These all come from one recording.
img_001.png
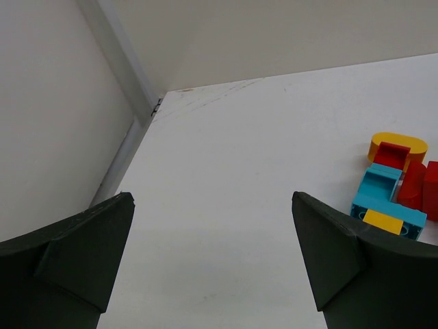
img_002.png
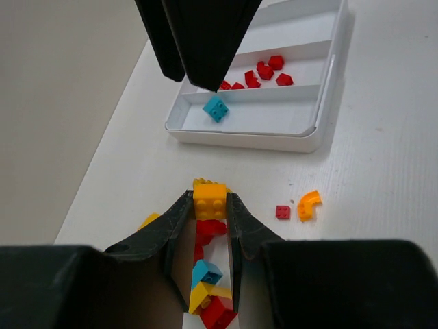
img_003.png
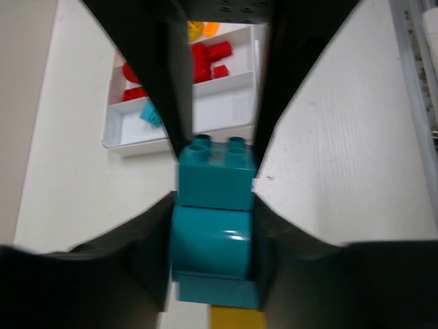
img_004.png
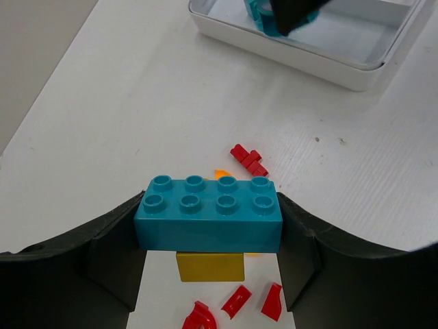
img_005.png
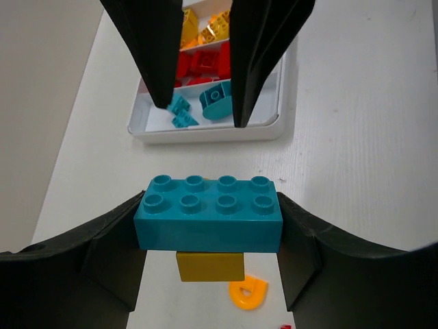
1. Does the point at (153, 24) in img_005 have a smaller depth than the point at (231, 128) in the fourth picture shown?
yes
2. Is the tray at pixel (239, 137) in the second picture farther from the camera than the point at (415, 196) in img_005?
yes
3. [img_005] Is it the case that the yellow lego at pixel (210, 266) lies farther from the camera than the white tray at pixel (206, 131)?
no
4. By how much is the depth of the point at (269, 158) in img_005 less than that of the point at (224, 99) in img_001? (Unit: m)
0.203 m
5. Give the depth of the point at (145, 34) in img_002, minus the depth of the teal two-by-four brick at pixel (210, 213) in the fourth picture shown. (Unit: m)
0.602 m
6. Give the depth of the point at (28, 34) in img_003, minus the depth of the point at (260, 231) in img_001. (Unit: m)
0.243 m
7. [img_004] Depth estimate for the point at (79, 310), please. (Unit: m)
0.073 m
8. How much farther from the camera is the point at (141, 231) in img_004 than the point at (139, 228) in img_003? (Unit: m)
0.024 m
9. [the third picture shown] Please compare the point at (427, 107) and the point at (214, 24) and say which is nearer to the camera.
the point at (427, 107)
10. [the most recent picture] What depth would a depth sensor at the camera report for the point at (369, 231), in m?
0.307 m
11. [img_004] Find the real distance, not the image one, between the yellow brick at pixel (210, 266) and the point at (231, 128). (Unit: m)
0.250 m
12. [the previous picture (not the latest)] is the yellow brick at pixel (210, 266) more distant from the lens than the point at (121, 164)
no
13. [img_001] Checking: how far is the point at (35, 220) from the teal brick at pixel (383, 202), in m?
0.487 m
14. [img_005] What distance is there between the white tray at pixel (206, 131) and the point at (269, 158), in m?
0.101 m
